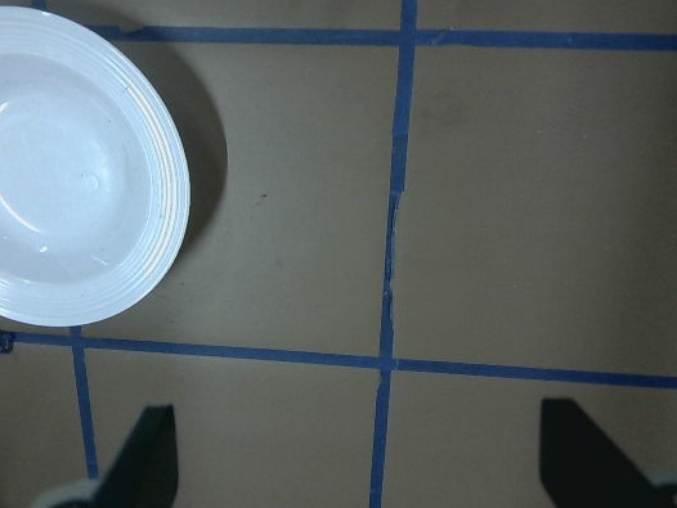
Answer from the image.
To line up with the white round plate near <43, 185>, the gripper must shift left.
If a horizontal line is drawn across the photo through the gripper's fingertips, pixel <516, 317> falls above it.
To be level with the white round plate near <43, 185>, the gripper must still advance 28.2cm.
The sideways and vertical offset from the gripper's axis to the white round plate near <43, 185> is 20.8cm to the left and 3.7cm up.
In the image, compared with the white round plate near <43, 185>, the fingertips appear lower.
